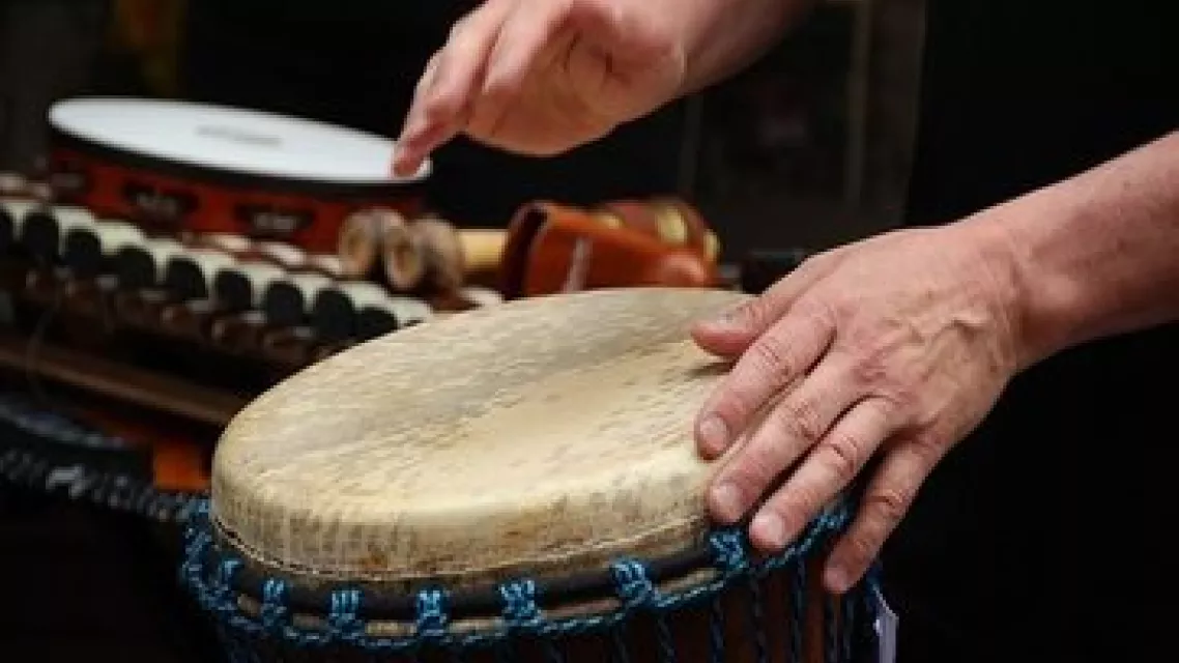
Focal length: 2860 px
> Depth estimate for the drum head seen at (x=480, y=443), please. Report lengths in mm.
1288
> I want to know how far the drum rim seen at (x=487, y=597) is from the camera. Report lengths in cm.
121.6
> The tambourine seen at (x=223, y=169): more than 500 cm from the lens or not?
No
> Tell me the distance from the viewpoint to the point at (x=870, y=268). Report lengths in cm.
125.7
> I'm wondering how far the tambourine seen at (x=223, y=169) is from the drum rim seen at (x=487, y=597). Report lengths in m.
1.001
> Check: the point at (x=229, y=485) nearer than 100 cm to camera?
No
